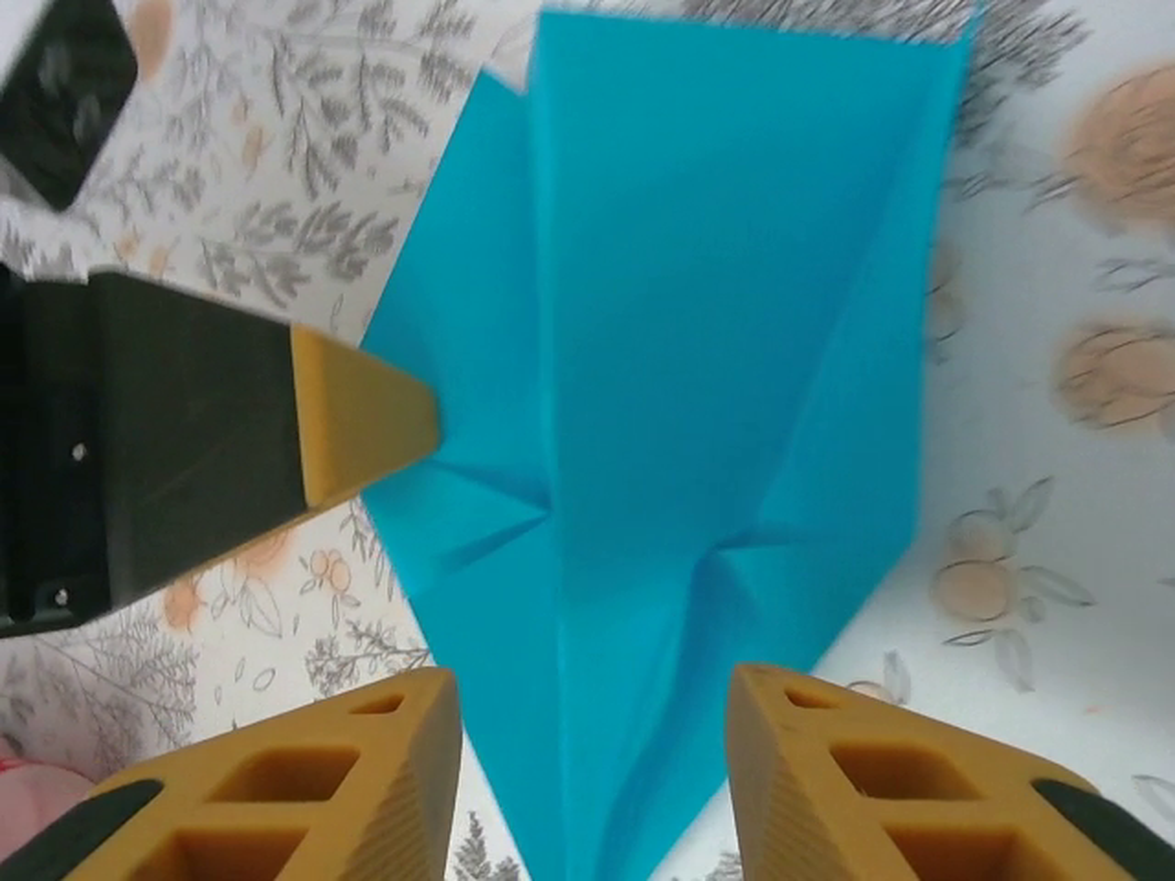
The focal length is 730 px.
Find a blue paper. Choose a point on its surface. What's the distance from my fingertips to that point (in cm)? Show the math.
Where the fingertips would meet: at (593, 702), depth ≈ 9.4 cm
Blue paper: at (654, 298), depth ≈ 13.5 cm
Forward = object depth - fingertip depth = 13.5 - 9.4 = 4.1 cm
Right of the fingertips ≈ 1.2 cm
Down from the fingertips ≈ -6.0 cm
Total distance = sqrt(forward^2 + right^2 + down^2) = sqrt(4.1^2 + 1.2^2 + (-6.0)^2) = 7.4 cm
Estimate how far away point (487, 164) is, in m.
0.172
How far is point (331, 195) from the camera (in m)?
0.236
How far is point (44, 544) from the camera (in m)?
0.124
